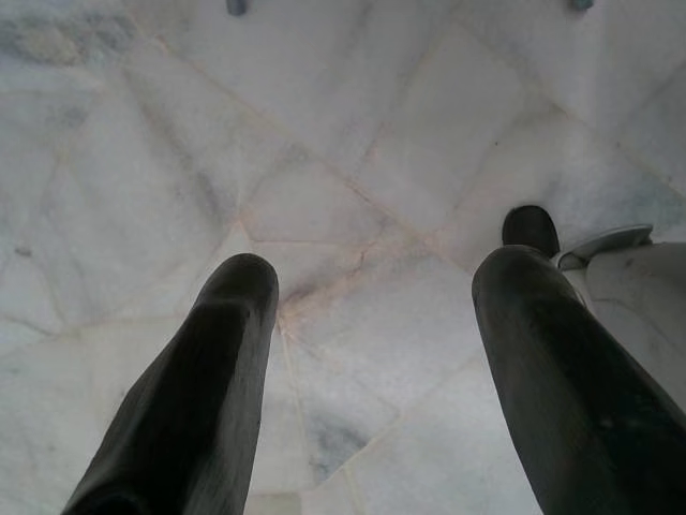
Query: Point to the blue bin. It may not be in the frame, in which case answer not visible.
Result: not visible
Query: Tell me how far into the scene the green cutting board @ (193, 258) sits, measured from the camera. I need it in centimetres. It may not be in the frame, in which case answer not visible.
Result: not visible
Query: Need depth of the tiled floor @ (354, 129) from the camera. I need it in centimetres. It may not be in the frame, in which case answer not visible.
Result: 58.0 cm.
